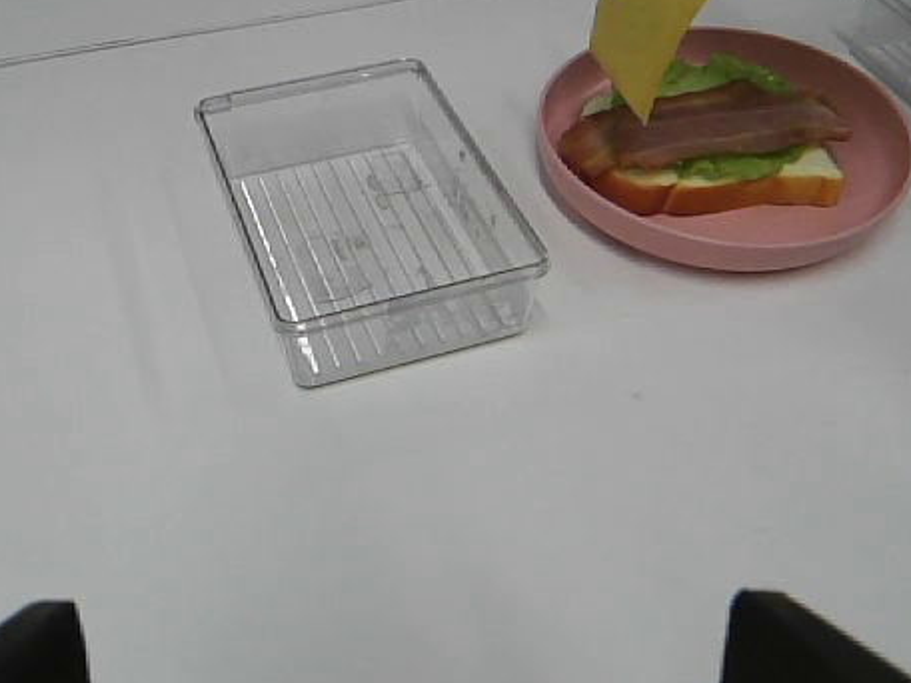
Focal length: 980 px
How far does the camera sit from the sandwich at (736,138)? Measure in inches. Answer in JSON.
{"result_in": 21.4}
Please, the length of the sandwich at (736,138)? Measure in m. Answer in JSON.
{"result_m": 0.163}
